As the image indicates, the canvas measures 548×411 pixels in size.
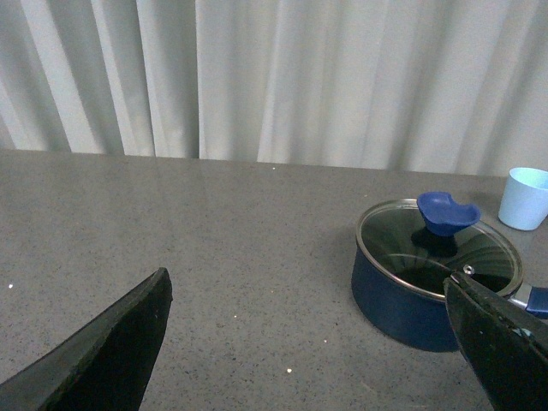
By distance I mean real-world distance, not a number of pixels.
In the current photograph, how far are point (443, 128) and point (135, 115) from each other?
0.623 metres

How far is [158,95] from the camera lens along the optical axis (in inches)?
26.08

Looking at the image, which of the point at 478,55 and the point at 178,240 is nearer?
the point at 178,240

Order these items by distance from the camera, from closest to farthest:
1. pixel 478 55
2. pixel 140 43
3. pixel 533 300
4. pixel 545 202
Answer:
pixel 533 300 < pixel 545 202 < pixel 478 55 < pixel 140 43

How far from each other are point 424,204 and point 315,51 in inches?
15.97

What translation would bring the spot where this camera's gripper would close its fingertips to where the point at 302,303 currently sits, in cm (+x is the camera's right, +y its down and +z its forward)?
(2.6, 8.9, 30.5)

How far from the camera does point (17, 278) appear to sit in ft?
1.438

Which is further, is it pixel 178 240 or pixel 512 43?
pixel 512 43

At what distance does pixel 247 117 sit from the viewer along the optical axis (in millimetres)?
714

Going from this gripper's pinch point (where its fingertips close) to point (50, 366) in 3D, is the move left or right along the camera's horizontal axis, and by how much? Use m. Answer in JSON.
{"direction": "left", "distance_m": 0.050}

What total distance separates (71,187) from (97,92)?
0.215m

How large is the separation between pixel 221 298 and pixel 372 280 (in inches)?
7.00

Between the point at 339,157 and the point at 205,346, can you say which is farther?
the point at 339,157

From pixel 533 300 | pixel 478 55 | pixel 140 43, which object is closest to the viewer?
pixel 533 300

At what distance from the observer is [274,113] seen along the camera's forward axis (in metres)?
0.677

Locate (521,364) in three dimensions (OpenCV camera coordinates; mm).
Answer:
(54, 33, 73)

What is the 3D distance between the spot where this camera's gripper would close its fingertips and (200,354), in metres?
0.286

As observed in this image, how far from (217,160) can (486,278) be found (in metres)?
0.567

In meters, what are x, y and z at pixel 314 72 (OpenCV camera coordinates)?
(0.079, -0.266, 0.655)

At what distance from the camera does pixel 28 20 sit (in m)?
0.618

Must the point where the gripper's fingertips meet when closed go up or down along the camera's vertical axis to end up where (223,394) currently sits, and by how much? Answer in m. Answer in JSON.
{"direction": "down", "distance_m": 0.147}

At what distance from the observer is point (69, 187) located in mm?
647

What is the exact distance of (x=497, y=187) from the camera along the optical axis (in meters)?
0.674

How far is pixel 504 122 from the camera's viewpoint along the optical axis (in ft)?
2.240

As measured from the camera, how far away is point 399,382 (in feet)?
1.071

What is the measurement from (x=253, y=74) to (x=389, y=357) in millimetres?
541

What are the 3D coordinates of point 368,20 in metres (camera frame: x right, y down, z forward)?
(0.162, -0.324, 0.576)
